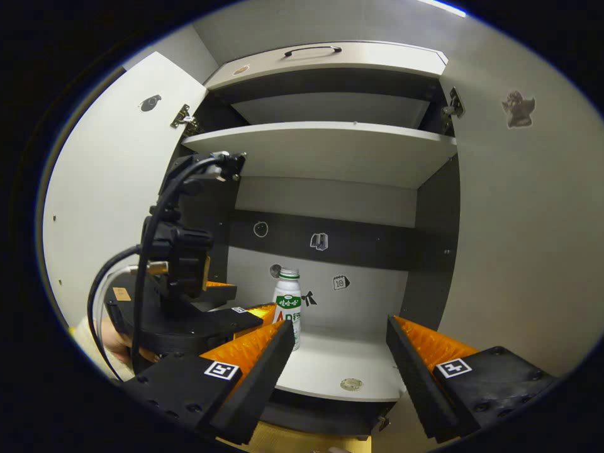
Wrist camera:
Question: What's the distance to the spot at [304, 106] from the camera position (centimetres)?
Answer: ~39.8 cm

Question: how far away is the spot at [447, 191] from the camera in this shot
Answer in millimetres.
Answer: ~246 mm

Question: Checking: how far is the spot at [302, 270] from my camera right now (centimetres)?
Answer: ~48.3 cm

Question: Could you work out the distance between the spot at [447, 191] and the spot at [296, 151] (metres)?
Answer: ~0.268 m

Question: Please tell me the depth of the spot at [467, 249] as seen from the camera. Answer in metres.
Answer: ~0.149 m

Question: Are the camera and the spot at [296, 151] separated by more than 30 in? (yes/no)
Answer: No

